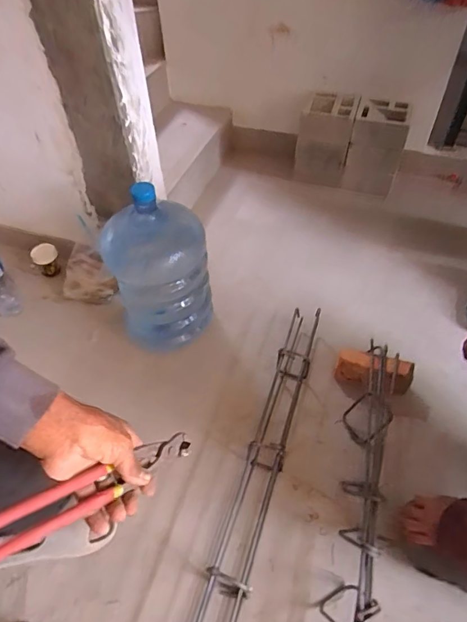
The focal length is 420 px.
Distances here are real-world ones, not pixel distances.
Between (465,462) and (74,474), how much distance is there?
3.251ft

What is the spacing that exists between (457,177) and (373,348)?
99.3cm

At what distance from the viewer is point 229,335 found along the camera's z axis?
128.1 centimetres

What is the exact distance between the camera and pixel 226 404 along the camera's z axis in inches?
44.09

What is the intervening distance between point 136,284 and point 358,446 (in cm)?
68.2

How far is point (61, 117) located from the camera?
3.503ft

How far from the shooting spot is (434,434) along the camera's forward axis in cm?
110.8

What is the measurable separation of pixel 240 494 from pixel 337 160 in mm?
1250

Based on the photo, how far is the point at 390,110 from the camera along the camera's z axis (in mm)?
1515

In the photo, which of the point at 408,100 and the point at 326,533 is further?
the point at 408,100

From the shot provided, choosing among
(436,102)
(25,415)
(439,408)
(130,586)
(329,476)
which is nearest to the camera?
(25,415)

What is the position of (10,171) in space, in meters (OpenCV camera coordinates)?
(-0.671, -0.422, 1.269)

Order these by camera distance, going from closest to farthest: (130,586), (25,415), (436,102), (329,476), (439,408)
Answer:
(25,415) < (130,586) < (329,476) < (439,408) < (436,102)

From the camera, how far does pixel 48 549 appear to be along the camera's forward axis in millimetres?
888

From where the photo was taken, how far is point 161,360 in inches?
48.10

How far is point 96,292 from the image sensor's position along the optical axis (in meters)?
1.355

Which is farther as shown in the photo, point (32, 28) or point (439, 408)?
point (439, 408)

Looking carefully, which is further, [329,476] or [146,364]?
[146,364]

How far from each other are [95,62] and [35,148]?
37.9 cm

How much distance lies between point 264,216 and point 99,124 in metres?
0.784

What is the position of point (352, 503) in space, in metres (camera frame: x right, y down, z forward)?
(0.264, 0.427, 0.947)

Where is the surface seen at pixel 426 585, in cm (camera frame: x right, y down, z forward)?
(38.4, 54.3, 85.1)

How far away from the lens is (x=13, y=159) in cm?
123.8
